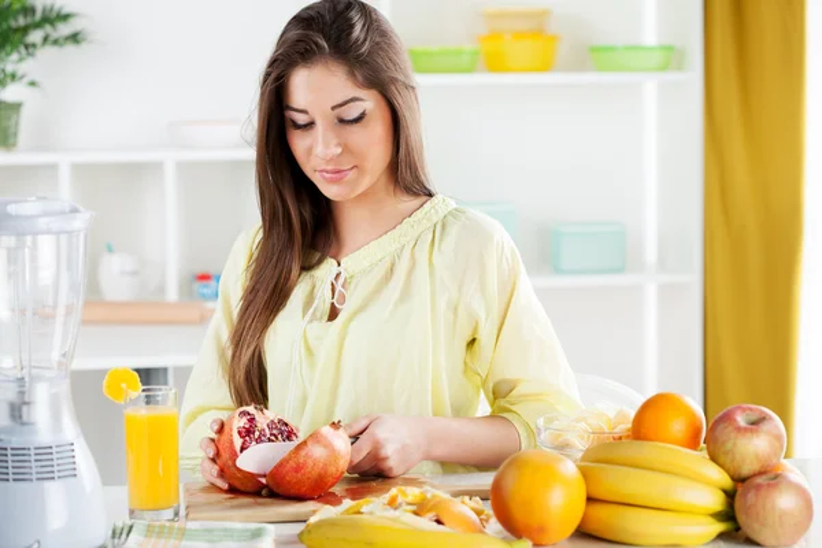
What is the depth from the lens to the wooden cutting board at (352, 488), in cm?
185.8
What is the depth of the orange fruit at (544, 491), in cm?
164.6
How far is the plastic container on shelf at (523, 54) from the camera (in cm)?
380.8
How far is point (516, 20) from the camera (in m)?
3.839
